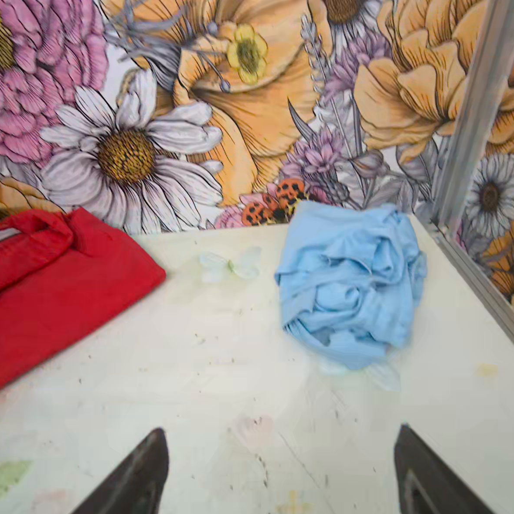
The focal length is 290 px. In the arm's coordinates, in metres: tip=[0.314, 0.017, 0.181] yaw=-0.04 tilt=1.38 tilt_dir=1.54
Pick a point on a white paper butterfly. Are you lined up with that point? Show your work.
White paper butterfly: at (217, 266)
Where the gripper would land, going straight down: below the picture
Gap right in the picture ≈ -0.107 m
Gap up in the picture ≈ 0.334 m
Picture right, in the arm's axes = (cos(yaw), sin(yaw)) = (cos(-0.04), sin(-0.04)) = (0.999, -0.040)
Picture up, in the arm's axes = (-sin(yaw), cos(yaw)) = (0.040, 0.999)
Move = gap right × picture right + gap up × picture up = -0.107 × (0.999, -0.040) + 0.334 × (0.040, 0.999) = (-0.094, 0.338) m
New position = tip + move = (0.314, 0.017) + (-0.094, 0.338) = (0.220, 0.355) m
Distance to move = √((-0.094)² + 0.338²) = 0.351 m
Lined up (within 0.02 m)? 0.351 ≥ 0.02, so no
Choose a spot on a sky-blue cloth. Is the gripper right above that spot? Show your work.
Sky-blue cloth: at (351, 273)
Where the gripper would land, going straight down: below the picture
Gap right in the picture ≈ 0.071 m
Gap up in the picture ≈ 0.200 m
Picture right, in the arm's axes = (cos(yaw), sin(yaw)) = (cos(-0.04), sin(-0.04)) = (0.999, -0.040)
Picture up, in the arm's axes = (-sin(yaw), cos(yaw)) = (0.040, 0.999)
Move = gap right × picture right + gap up × picture up = 0.071 × (0.999, -0.040) + 0.200 × (0.040, 0.999) = (0.079, 0.197) m
New position = tip + move = (0.314, 0.017) + (0.079, 0.197) = (0.393, 0.214) m
Distance to move = √(0.079² + 0.197²) = 0.212 m
Lined up (within 0.02 m)? 0.212 ≥ 0.02, so no
